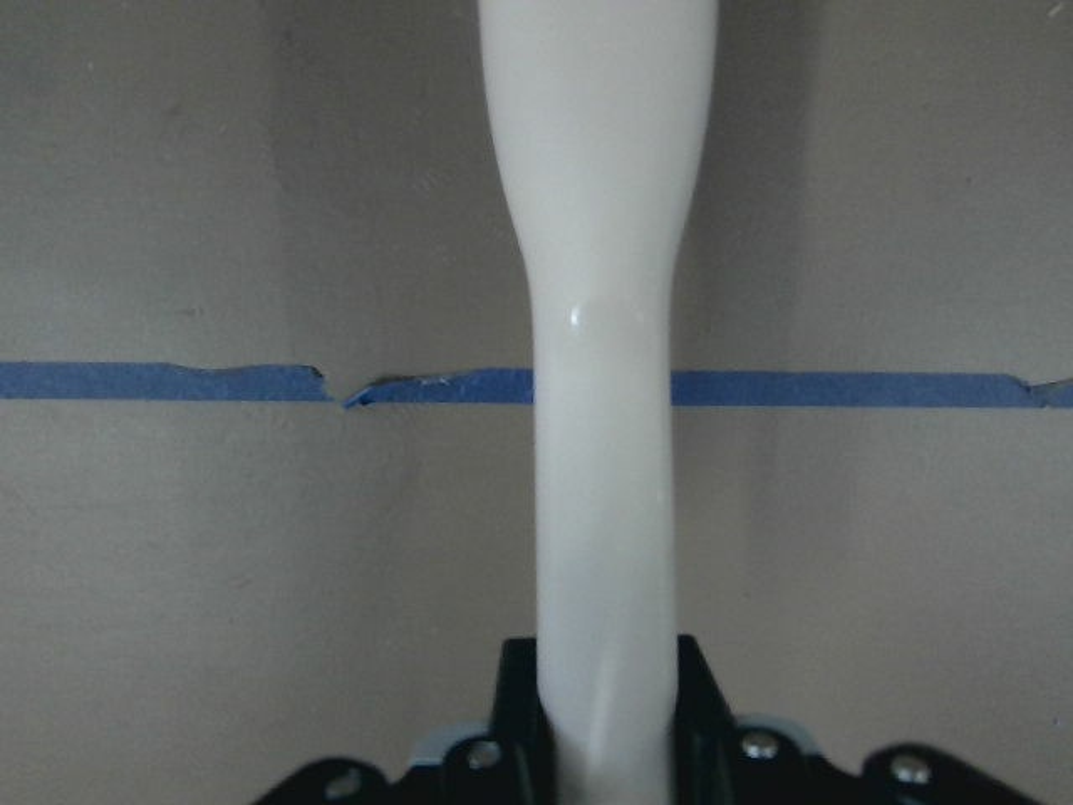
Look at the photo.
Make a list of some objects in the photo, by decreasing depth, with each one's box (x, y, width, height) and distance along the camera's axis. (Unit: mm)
- blue tape strip: [344, 369, 729, 40], 204 mm
- blue tape strip: [0, 362, 334, 40], 197 mm

